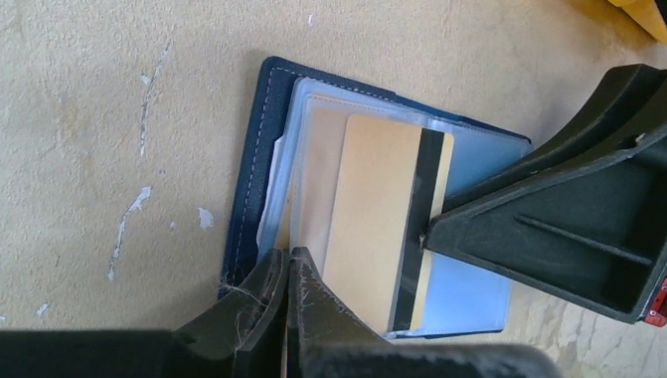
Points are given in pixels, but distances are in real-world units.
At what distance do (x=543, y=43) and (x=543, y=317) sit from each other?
0.524ft

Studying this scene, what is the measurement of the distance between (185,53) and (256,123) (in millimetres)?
32

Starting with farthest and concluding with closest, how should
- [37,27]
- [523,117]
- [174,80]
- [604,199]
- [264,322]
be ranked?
[523,117] → [604,199] → [174,80] → [37,27] → [264,322]

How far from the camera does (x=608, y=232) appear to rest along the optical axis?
0.556 feet

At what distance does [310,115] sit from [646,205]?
5.15 inches

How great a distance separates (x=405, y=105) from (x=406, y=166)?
2.7cm

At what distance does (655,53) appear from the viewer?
0.31 m

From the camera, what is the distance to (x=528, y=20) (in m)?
0.23

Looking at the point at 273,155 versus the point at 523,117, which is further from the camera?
the point at 523,117

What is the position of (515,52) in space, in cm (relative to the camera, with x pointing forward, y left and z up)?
(22.3, -9.3, 7.0)

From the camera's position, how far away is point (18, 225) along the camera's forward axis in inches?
4.43

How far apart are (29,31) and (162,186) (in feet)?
0.18

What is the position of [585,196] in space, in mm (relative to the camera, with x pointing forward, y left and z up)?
(168, -96, -3)

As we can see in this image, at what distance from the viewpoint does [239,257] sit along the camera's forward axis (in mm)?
148

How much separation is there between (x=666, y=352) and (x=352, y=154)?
1.248 ft

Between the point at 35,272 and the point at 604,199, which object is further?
the point at 604,199

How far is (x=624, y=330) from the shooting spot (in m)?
0.33

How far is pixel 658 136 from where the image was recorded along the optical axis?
154 millimetres

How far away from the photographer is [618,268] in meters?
0.17

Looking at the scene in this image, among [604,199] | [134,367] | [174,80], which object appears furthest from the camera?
[604,199]

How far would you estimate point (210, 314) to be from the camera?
85 mm

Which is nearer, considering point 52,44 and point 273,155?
point 52,44

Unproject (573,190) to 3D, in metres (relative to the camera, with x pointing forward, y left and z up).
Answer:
(0.168, -0.091, -0.001)
